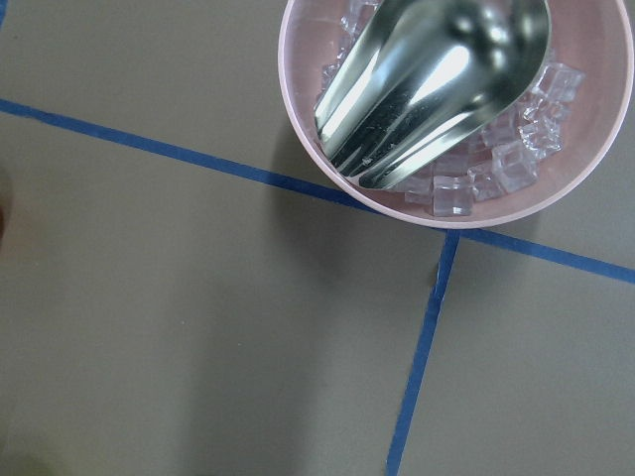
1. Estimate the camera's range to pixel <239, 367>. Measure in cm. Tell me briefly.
In this image, the depth of pixel <239, 367> is roughly 34.5 centimeters.
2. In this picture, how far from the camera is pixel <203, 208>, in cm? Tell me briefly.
Pixel <203, 208> has a depth from the camera of 35.6 centimeters.
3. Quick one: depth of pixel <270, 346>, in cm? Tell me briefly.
Seen from the camera, pixel <270, 346> lies at a depth of 34.6 centimeters.
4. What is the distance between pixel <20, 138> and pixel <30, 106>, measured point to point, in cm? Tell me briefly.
The distance from pixel <20, 138> to pixel <30, 106> is 2.7 centimeters.
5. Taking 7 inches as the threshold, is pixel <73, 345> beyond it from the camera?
Yep
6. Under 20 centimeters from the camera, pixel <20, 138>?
Nope
